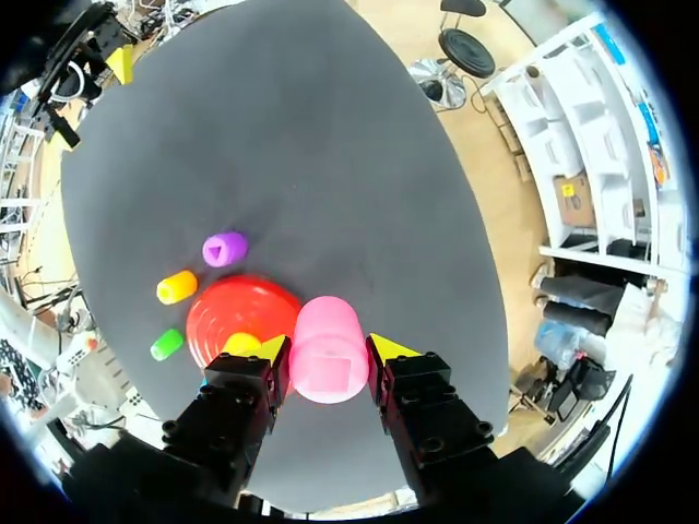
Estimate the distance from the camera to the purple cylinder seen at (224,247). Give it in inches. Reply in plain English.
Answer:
That's 8.0 inches.
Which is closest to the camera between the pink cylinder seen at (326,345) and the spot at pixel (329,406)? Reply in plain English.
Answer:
The pink cylinder seen at (326,345) is closer to the camera.
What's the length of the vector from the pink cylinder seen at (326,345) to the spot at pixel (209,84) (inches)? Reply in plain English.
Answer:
Somewhere around 14.0 inches.
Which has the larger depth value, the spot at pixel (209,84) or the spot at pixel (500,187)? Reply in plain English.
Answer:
The spot at pixel (500,187) is further away.
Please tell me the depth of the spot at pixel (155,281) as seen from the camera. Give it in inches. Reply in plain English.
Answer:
9.8 inches, roughly.
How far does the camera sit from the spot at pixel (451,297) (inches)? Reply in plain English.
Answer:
The camera is 11.0 inches from the spot at pixel (451,297).
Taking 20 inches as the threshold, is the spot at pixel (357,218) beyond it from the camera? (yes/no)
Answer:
no
